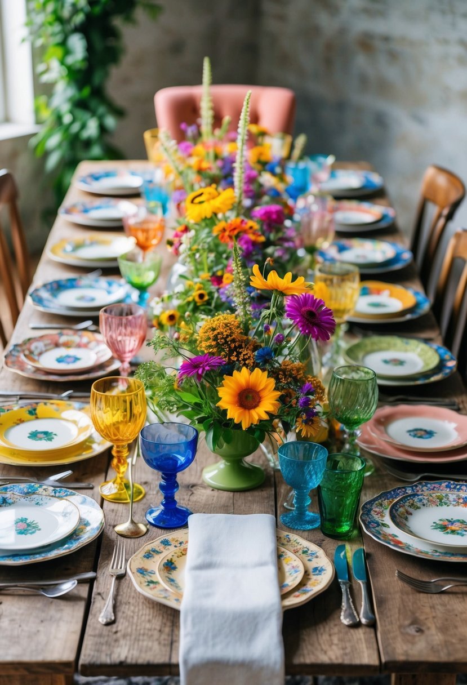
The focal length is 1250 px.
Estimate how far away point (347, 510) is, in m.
1.906
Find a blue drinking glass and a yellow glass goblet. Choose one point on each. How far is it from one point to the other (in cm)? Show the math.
Blue drinking glass: at (170, 463), depth ~ 190.7 cm
Yellow glass goblet: at (119, 428), depth ~ 194.7 cm
Offset in the image plane ~ 9.6 cm
Depth offset = 194.7 - 190.7 = 4.0 cm
Straight-line distance = sqrt(offset in the image plane**2 + depth offset**2) = sqrt(9.6**2 + 4.0**2) = 10.4 cm
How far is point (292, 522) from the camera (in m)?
1.943
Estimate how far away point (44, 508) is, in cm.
192.1
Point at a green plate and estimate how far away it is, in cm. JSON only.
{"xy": [393, 356], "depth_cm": 253.9}
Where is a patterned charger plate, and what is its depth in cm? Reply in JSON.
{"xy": [177, 541], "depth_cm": 186.8}
